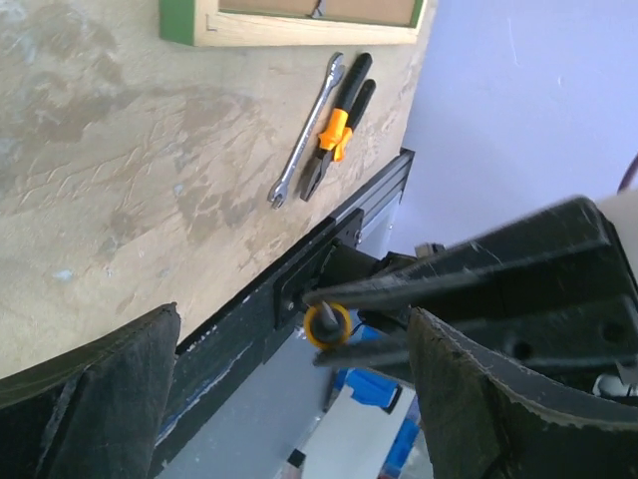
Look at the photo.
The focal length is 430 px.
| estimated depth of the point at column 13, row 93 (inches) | 5.9 |
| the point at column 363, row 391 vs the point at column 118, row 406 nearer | point at column 118, row 406 |
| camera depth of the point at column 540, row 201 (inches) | 25.4 |
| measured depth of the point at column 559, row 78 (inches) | 22.2 |
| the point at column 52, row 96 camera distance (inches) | 6.3 |
